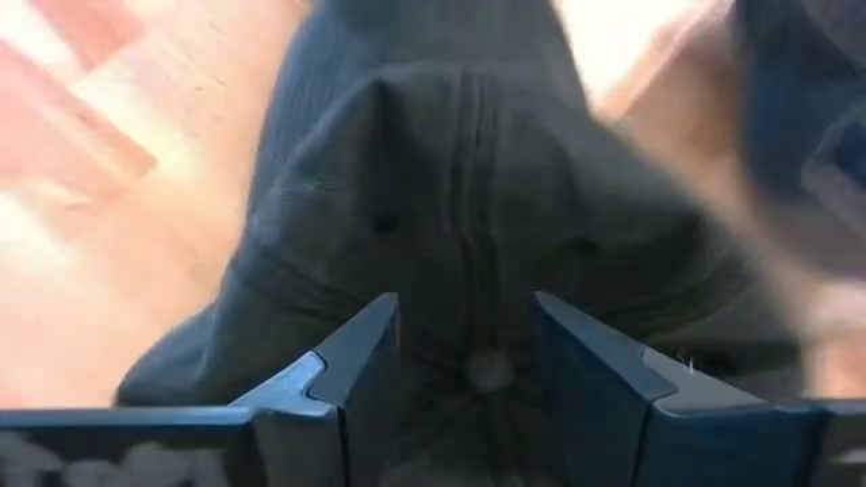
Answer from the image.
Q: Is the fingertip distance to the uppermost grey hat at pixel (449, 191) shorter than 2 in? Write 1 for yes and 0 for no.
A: 1
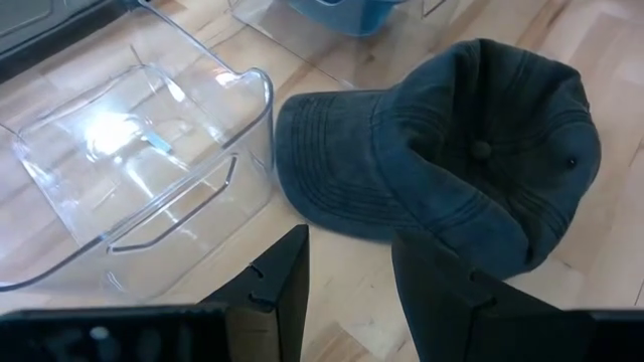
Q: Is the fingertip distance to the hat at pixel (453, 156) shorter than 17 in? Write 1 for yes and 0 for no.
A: 1
